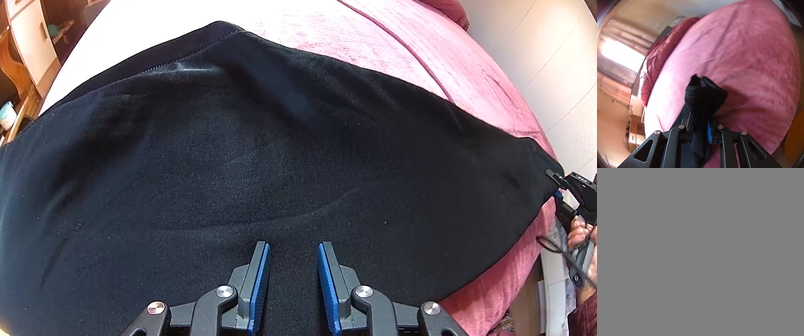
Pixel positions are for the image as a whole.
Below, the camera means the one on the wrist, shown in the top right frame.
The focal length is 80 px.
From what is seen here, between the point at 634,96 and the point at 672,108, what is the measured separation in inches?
72.38

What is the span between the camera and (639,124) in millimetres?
1729

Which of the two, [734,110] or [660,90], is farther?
[660,90]

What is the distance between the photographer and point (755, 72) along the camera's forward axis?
0.148 meters

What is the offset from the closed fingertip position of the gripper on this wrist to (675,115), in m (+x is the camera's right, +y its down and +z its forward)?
(-0.098, 0.067, 0.174)

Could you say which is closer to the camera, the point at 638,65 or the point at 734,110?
the point at 734,110

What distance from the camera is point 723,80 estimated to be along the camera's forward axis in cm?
21.0

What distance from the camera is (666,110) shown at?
386 millimetres

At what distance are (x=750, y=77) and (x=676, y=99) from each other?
11.65 inches

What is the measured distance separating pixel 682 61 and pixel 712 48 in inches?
9.36

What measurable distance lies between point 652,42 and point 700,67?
1847 mm

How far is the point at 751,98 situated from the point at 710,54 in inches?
9.04

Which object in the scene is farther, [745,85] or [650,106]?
[650,106]

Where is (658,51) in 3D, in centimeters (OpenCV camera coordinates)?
(-69.0, -64.6, 106.9)

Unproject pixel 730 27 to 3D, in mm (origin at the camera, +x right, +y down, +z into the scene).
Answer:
(144, -298, 267)

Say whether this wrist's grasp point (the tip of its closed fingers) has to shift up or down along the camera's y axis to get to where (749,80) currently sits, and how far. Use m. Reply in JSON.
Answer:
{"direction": "up", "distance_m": 0.059}

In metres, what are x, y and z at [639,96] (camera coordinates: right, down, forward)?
(-0.965, 0.105, 1.014)

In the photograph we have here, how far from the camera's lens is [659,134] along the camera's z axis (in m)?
0.062

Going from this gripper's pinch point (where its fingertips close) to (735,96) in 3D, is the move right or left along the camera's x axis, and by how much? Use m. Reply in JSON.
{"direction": "right", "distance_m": 0.079}

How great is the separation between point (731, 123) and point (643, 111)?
201.8cm

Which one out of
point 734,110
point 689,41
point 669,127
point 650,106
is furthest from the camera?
point 650,106

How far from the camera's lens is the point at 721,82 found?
0.210 meters

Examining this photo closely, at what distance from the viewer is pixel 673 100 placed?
366 mm

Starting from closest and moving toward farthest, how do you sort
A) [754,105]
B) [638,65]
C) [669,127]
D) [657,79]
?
1. [754,105]
2. [669,127]
3. [657,79]
4. [638,65]

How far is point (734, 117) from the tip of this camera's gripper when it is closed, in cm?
7.8

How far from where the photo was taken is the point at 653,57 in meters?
1.053

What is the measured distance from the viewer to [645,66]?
102.7 centimetres
